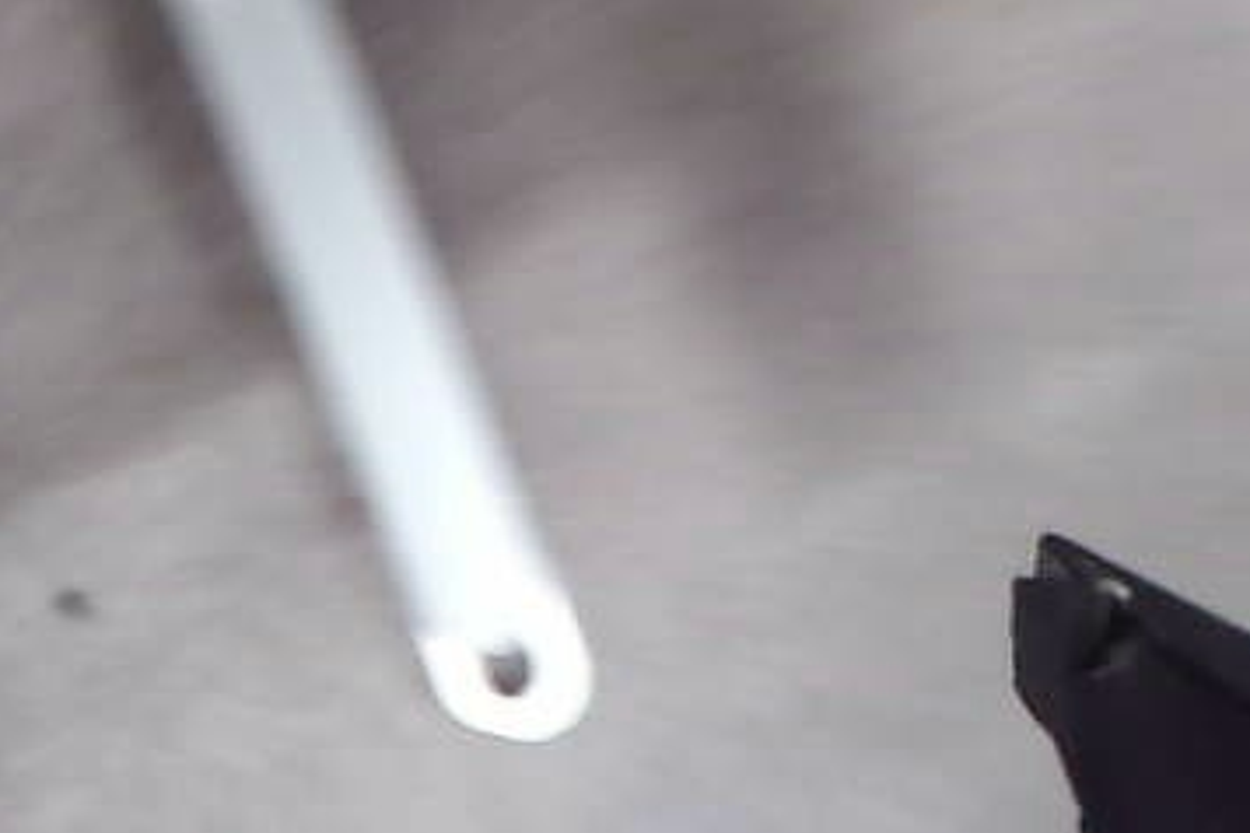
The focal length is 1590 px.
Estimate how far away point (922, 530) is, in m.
0.252
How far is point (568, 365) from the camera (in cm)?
25.0
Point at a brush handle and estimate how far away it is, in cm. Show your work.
Position in the image: (446, 516)
Edges: (253, 217), (393, 161)
Size in the image = sqrt((393 - 253)**2 + (217 - 161)**2) = 151 px
True size ~ 2.3 cm
Distance from the camera = focal length * true size / size in the image = 1590 * 2.3 / 151 = 24.2 cm
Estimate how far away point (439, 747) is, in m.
0.243
